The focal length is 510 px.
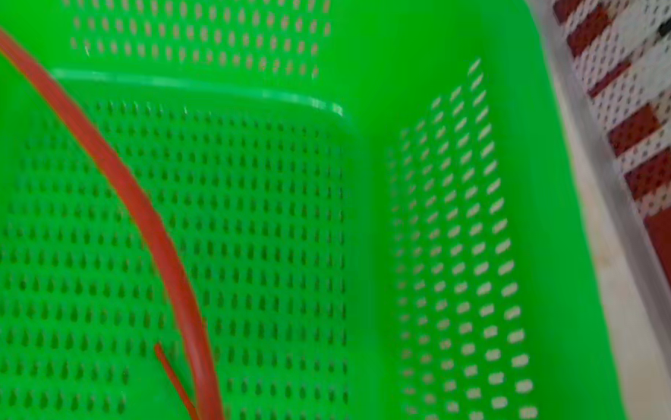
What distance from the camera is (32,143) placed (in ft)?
0.769

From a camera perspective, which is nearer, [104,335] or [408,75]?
[104,335]

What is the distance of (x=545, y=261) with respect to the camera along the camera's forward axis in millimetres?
181

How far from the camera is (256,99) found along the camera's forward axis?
0.282 meters

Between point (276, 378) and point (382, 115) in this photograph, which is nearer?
point (276, 378)

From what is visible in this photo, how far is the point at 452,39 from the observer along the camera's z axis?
0.759 ft

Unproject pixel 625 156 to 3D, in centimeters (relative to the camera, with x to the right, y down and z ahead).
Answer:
(18.6, -3.3, 39.6)

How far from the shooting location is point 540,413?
173mm

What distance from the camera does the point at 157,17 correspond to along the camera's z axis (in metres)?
0.243

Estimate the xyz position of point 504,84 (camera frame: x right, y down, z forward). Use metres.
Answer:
(0.059, -0.043, 0.209)

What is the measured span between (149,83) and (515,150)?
0.181 metres

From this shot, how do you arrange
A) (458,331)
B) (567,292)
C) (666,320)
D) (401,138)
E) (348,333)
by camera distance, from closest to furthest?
1. (567,292)
2. (458,331)
3. (348,333)
4. (401,138)
5. (666,320)

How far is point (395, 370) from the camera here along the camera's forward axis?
0.237m

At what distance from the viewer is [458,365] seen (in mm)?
208

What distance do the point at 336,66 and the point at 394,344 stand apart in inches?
5.24

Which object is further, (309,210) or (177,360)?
(309,210)

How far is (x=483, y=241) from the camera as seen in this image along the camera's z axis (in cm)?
20.6

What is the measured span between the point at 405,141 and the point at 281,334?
0.105 metres

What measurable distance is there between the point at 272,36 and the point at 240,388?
162 millimetres

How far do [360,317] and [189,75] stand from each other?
0.487 feet

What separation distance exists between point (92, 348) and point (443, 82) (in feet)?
0.622

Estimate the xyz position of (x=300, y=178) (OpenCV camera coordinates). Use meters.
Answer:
(-0.020, -0.015, 0.270)

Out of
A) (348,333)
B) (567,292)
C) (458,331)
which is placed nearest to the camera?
(567,292)
